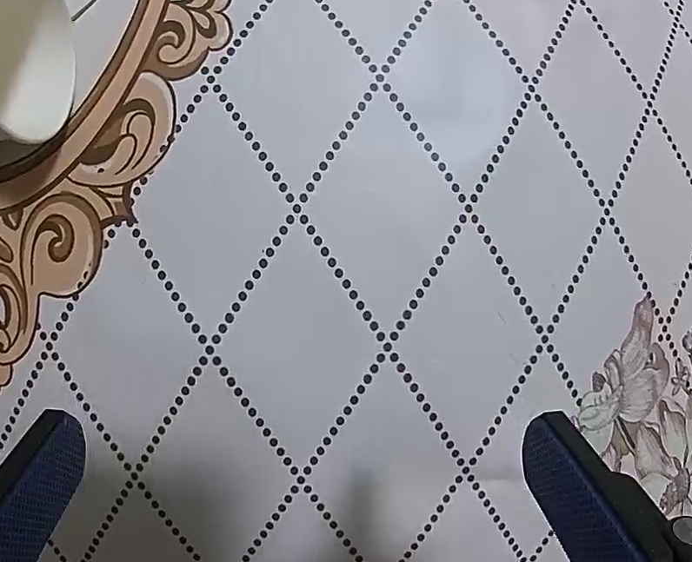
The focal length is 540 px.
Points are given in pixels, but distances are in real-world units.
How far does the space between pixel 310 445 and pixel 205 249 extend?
0.09 meters

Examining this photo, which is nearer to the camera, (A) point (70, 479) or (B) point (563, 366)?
(A) point (70, 479)

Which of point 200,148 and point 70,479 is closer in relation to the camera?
point 70,479

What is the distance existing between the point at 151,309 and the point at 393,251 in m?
0.10

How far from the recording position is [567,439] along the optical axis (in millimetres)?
98

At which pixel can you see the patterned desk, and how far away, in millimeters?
(393, 89), 208 millimeters

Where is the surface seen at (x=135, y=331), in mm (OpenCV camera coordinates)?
(-82, 20, 197)

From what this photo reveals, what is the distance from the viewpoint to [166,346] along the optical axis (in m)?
0.20

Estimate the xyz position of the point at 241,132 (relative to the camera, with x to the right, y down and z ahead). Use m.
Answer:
(-0.040, -0.058, 0.201)

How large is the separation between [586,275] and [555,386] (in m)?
0.05

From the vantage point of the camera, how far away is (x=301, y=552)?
8.01 inches

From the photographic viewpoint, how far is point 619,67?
0.22m

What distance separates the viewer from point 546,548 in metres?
0.21

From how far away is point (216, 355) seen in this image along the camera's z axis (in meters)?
0.20

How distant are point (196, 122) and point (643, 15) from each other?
229mm

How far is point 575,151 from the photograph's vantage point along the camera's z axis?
0.22 meters

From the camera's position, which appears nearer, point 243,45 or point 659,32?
point 243,45

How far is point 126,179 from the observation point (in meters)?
0.20
